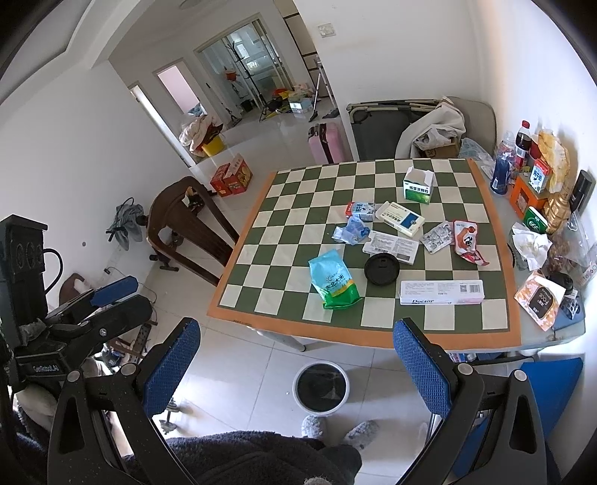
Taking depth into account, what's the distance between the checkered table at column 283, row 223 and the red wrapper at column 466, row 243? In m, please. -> Around 0.59 metres, point to point.
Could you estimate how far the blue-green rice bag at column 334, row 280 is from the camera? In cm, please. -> Depth: 57 centimetres.
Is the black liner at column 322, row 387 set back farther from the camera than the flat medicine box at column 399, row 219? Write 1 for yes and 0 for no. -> 1
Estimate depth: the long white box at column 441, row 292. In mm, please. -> I'd estimate 454 millimetres.
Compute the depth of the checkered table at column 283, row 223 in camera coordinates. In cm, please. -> About 80 centimetres from the camera.
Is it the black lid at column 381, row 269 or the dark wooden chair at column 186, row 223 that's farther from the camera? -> The farther one is the dark wooden chair.
